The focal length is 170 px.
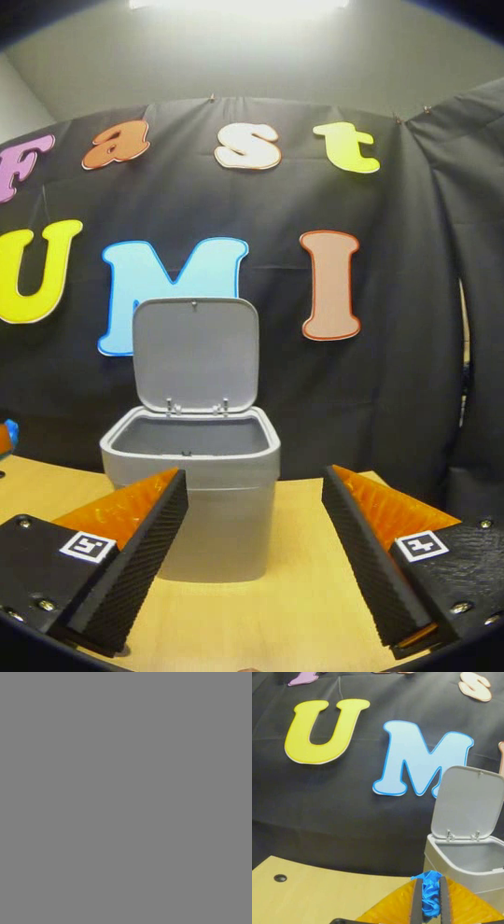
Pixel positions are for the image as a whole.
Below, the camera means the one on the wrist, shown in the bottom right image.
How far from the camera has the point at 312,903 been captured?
41.6 centimetres

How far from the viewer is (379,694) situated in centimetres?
60.2

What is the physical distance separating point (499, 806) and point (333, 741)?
651 millimetres

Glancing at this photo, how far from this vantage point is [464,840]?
426mm

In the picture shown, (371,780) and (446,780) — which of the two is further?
(371,780)

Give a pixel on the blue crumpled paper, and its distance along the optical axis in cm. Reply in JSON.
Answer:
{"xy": [430, 891], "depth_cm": 11.0}

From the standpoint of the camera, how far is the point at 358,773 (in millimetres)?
641

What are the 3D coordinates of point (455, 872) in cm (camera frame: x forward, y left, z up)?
(22.8, -11.9, -14.0)

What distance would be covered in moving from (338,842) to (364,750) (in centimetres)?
42.6

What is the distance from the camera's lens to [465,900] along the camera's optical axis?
0.079 m

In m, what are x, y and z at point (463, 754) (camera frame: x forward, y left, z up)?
(0.639, -0.357, 0.222)

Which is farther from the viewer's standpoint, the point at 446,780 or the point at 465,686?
the point at 465,686

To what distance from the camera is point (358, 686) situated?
0.597 m

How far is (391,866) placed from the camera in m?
0.694

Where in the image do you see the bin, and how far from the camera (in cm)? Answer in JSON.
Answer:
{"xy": [479, 865], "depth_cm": 41.9}

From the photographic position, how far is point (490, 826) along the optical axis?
439 mm

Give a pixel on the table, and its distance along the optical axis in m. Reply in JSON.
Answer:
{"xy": [313, 898], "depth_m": 0.445}

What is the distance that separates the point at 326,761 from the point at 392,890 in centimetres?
59.3

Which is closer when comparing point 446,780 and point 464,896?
point 464,896

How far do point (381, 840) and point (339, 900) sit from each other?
326mm
